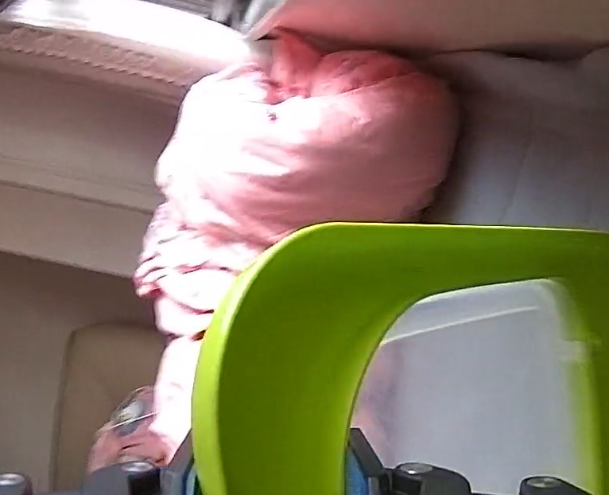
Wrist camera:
(1) Need depth of point (35, 195) from the camera. Report lengths in inches. Round it. Number only.
Solution: 64
(2) Can you tell how far the pink bundled cloth @ (302, 165) is from the camera (inches)? Round it. Number only.
Solution: 30
(3) how far away is point (378, 212) from the camera in this shot
Report lengths in inches. Round it. Number only.
Solution: 34
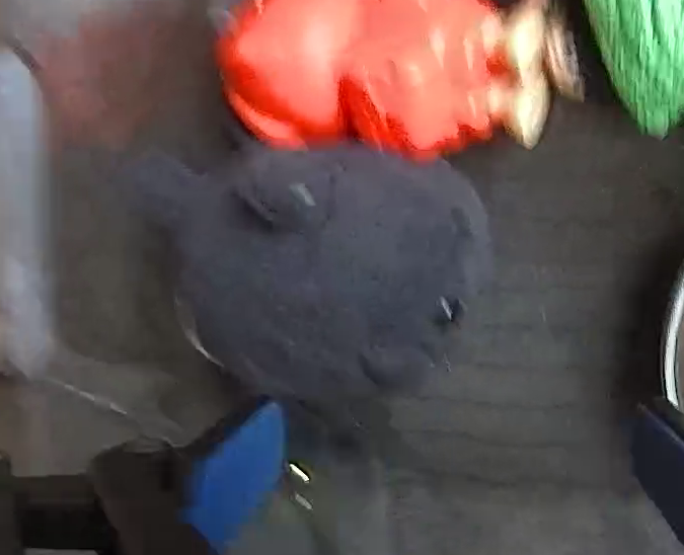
(4) Need depth of point (673, 260) from the camera. Report lengths in inches. Round it. Number only.
Solution: 9
(5) Can you tell how far point (432, 474) is from the camera (inches)? Round it. Number only.
Solution: 11
(6) how far away is point (118, 133) from the camera in this shot
Report lengths in inches. Round it. Number only.
Solution: 13
